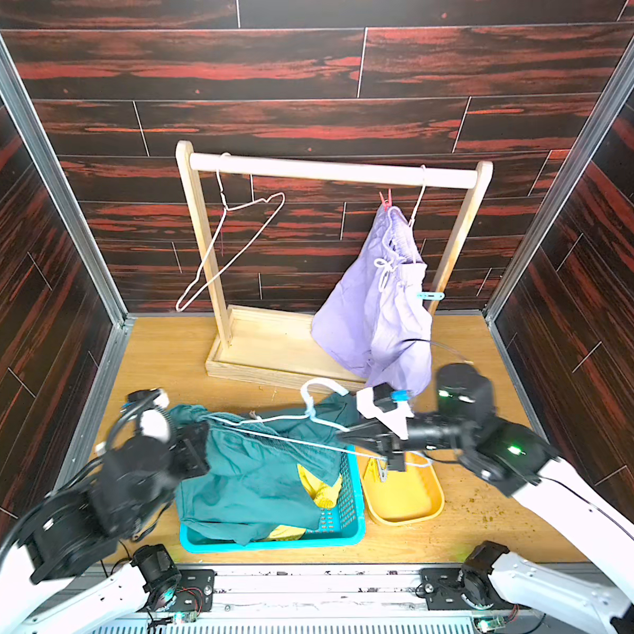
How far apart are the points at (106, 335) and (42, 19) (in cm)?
76.6
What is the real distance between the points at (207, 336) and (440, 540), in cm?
79.1
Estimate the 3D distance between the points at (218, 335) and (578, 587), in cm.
89.4
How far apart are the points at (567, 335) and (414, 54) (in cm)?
69.4
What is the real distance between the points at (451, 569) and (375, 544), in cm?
15.2
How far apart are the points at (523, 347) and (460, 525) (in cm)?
55.3
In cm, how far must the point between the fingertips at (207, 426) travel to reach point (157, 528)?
17.5
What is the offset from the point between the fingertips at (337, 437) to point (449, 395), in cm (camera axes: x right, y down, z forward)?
13.0, -7.9, -11.4
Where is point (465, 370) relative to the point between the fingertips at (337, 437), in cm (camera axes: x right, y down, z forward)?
15.9, -11.0, -9.4
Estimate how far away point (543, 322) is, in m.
1.010
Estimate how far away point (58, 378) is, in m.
0.944
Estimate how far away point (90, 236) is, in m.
1.036
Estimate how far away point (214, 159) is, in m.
0.691
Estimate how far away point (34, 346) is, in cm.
85.7
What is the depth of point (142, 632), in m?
0.712
